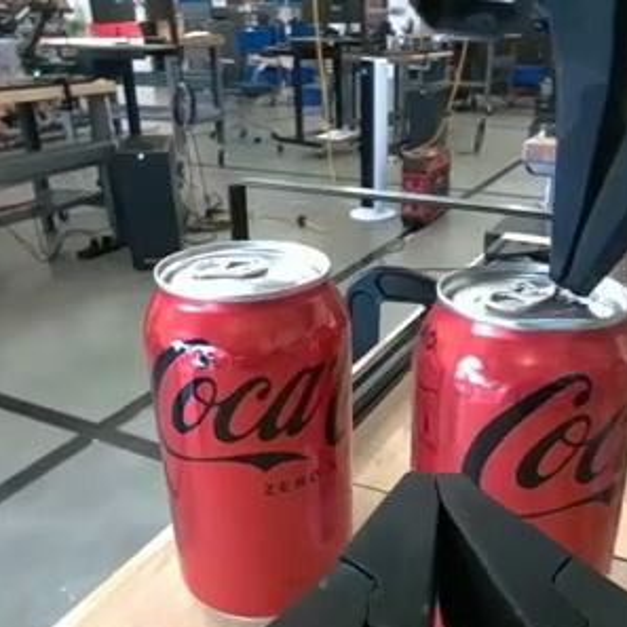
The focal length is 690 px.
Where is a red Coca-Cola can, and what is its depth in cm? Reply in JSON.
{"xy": [245, 319], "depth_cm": 19.2}
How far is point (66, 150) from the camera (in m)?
3.283
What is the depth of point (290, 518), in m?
0.222
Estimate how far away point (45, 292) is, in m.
3.172
